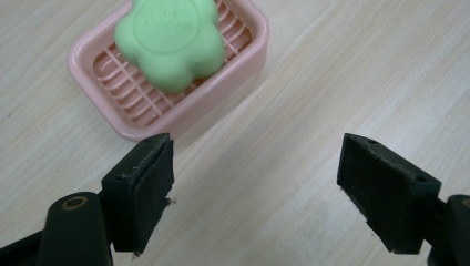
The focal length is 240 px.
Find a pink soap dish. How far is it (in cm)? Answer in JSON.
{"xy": [142, 112], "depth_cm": 16.5}
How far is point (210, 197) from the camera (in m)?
0.17
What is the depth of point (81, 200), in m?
0.07
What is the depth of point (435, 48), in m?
0.19
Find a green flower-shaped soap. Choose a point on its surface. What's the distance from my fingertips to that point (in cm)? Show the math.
Where the fingertips would meet: at (255, 149), depth ~ 11.4 cm
Green flower-shaped soap: at (166, 34), depth ~ 13.6 cm
Forward = object depth - fingertip depth = 13.6 - 11.4 = 2.2 cm
Right of the fingertips ~ -4.8 cm
Down from the fingertips ~ -6.3 cm
Straight-line distance = sqrt(forward**2 + right**2 + down**2) = sqrt(2.2**2 + (-4.8)**2 + (-6.3)**2) = 8.2 cm
